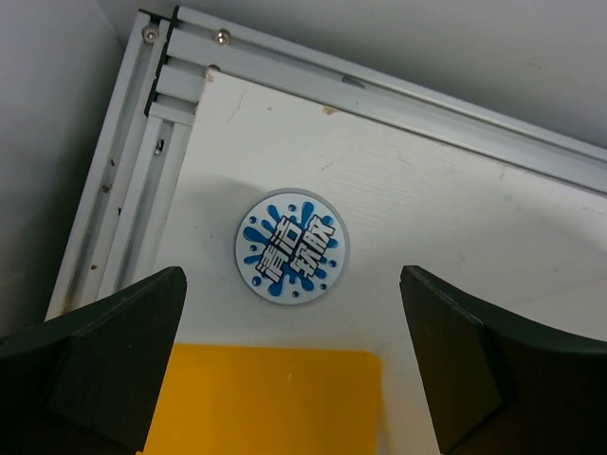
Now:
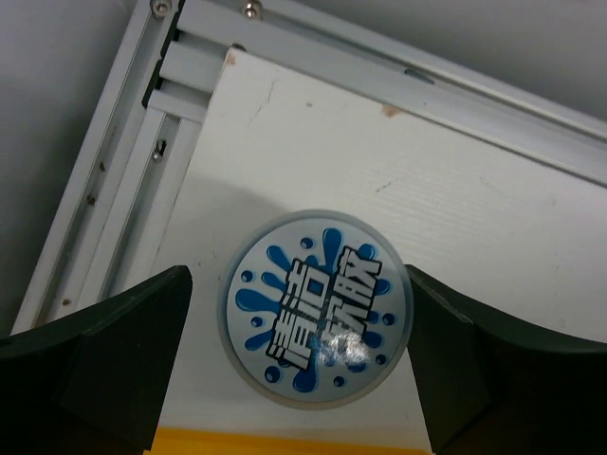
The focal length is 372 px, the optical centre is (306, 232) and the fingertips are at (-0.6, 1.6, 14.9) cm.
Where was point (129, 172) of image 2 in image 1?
[139, 164]
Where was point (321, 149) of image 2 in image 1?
[280, 141]
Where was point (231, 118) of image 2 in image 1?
[213, 122]
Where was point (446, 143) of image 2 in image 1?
[371, 132]
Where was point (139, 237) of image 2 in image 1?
[149, 212]
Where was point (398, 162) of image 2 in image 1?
[337, 147]
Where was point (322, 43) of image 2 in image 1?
[279, 61]
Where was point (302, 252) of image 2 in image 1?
[288, 212]
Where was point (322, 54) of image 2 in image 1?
[278, 70]
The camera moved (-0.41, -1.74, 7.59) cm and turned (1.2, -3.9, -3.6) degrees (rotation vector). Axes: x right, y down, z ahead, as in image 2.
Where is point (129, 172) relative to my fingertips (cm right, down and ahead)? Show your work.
Same point in image 1: (139, 164)
Lens distortion: small
Corrected for the turn = (139, 164) rotated by (-1.2, 3.9, 3.6) degrees = (173, 165)
Shift in x = 173 - 129 = 44 px
Pixels from centre = 173 - 306 = -133 px
Depth = (focal length * move right - pixels from centre * move ahead) / shift = (372 * (-0.41) - (-133) * 7.59) / 44 = (-152.52 - (-1009.47)) / 44 = 856.95 / 44 = 19.5 cm
Right of the camera = (x - centre x) * depth / focal length = (129 - 306) * 19.5 / 372 = -9.3 cm
Down from the camera = (y - centre y) * depth / focal length = (172 - 232) * 19.5 / 372 = -3.1 cm
Offset = (right, down, depth) - fingertips = (-9.3, -3.1, 19.5) - (-0.6, 1.6, 14.9) = (-8.7, -4.7, 4.6) cm
Between the fingers? no
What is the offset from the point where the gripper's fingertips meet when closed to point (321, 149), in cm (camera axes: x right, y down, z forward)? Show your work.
Same point in image 1: (280, 141)
Lens distortion: small
Corrected for the turn = (280, 141) rotated by (-1.2, 3.9, 3.6) degrees = (311, 149)
Shift in x = 311 - 321 = -10 px
Pixels from centre = 311 - 306 = 5 px
Depth = (focal length * move right - pixels from centre * move ahead) / shift = (372 * (-0.41) - 5 * 7.59) / (-10) = (-152.52 - 37.95) / (-10) = -190.47 / (-10) = 19.0 cm
Right of the camera = (x - centre x) * depth / focal length = (321 - 306) * 19.0 / 372 = 0.8 cm
Down from the camera = (y - centre y) * depth / focal length = (149 - 232) * 19.0 / 372 = -4.2 cm
Offset = (right, down, depth) - fingertips = (0.8, -4.2, 19.0) - (-0.6, 1.6, 14.9) = (1.4, -5.8, 4.1) cm
Between the fingers? no
